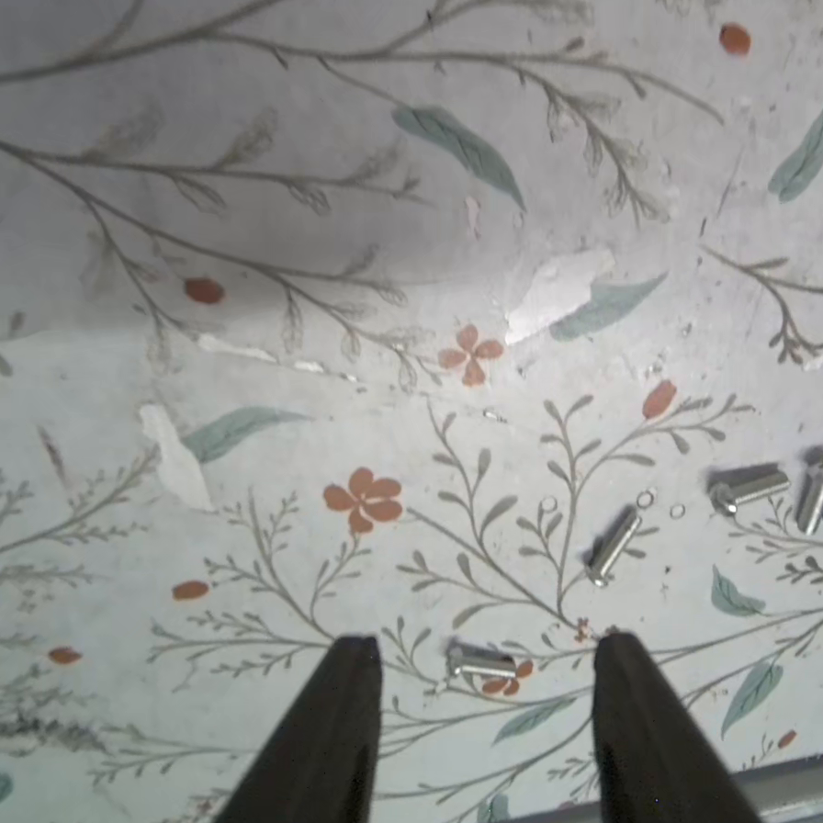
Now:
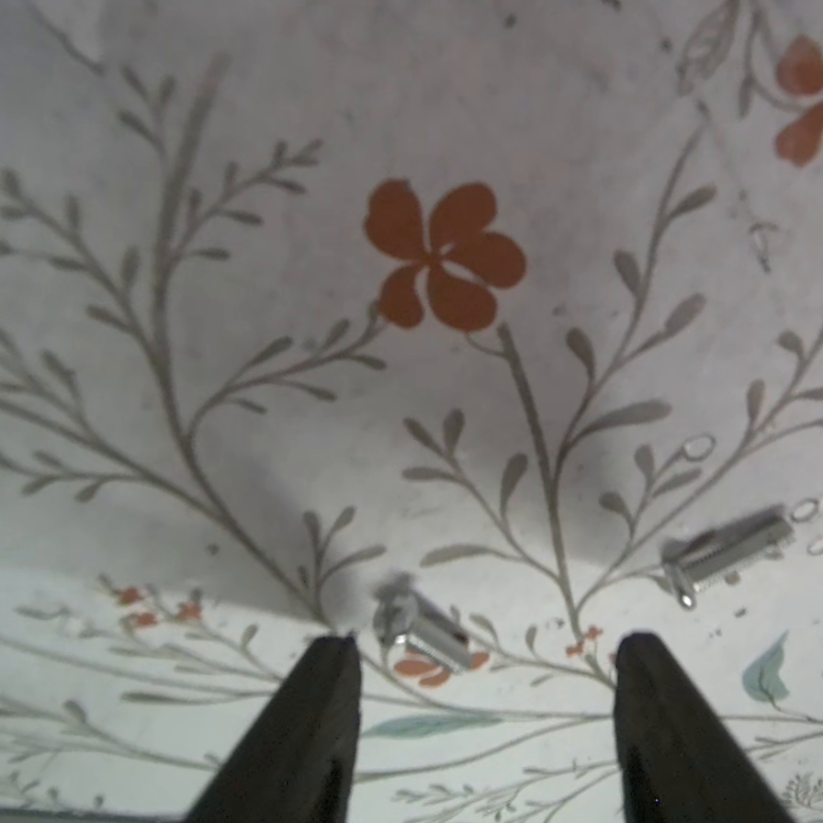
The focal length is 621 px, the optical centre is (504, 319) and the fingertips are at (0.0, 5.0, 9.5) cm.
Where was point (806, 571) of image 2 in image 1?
[685, 528]
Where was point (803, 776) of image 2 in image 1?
out of view
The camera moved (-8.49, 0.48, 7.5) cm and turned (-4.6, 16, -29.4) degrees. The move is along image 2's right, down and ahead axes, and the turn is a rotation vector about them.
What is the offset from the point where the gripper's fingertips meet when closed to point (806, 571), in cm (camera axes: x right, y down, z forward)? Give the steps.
Match in image 1: (685, 528)
Lens distortion: small
Corrected for the turn = (685, 528) rotated by (4.6, -16, 29.4) degrees = (405, 489)
Shift in x = 405 − 806 = -401 px
Pixels from centre = 405 − 504 = -99 px
Depth = (focal length × move right − pixels from centre × move ahead) / shift = (621 × (-8.49) − (-99) × 7.5) / (-401) = (-5272.29 − (-742.5)) / (-401) = -4529.79 / (-401) = 11.3 cm
Right of the camera ≈ 5.5 cm
Down from the camera ≈ 4.3 cm
From the fingertips = (right, down, depth) − fingertips = (5.5, 4.3, 11.3) − (0.0, 5.0, 9.5) = (5.5, -0.7, 1.8) cm
Between the fingers? no
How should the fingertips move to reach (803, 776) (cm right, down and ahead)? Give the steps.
Match in image 1: out of view, so can't triangulate
Depth ≈ 16.9 cm
Right of the camera ≈ 8.2 cm
Down from the camera ≈ 11.7 cm
From the fingertips = (right, down, depth) − fingertips = (8.2, 11.7, 16.9) − (0.0, 5.0, 9.5) = (8.2, 6.7, 7.4) cm
Between the fingers? no
